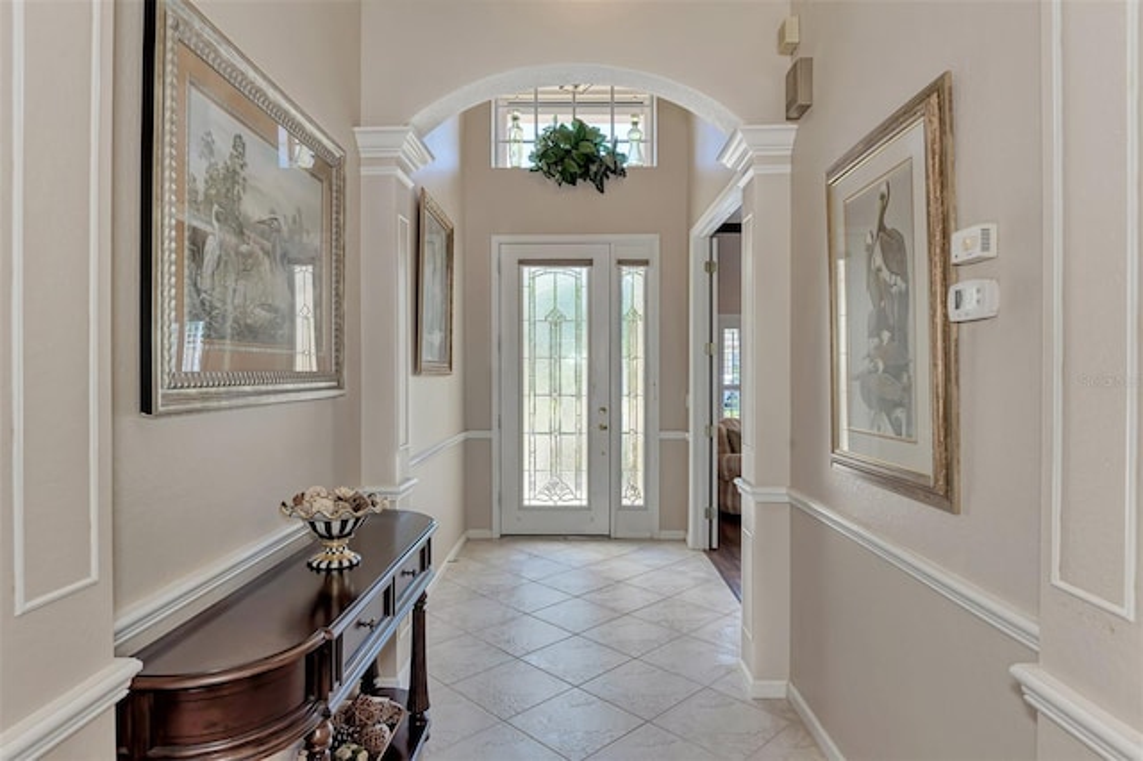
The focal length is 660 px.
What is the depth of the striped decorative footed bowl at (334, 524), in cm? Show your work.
Endpoints: (279, 506), (387, 505)
True size ≈ 27.8 cm
Size in the image = √((387 − 279)² + (506 − 505)²) = 108 px
Distance from the camera = focal length × true size / size in the image = 660 × 27.8 / 108 = 169.9 cm
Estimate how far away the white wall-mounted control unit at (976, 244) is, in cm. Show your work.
Endpoints: (950, 244), (997, 244)
True size ≈ 9.5 cm
Size in the image = 997 − 950 = 47 px
Distance from the camera = focal length × true size / size in the image = 660 × 9.5 / 47 = 133.4 cm
